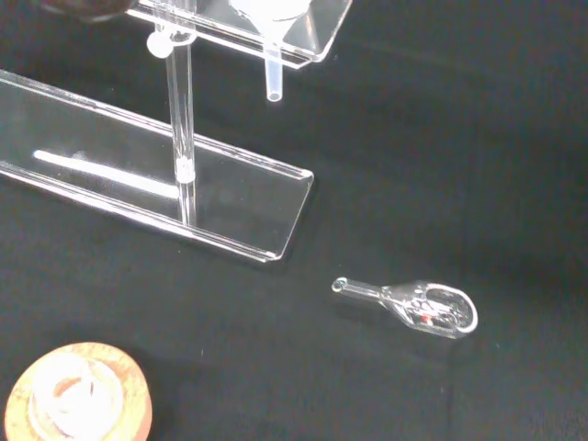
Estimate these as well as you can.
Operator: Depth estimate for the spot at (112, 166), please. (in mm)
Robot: Depth: 464 mm.
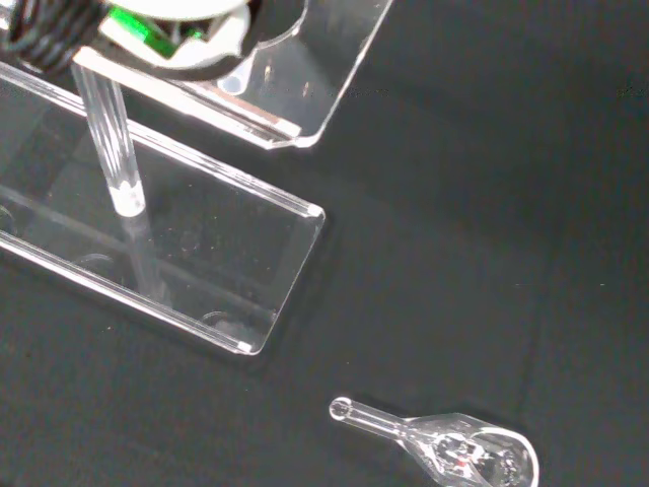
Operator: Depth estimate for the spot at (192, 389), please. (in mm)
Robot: Depth: 311 mm.
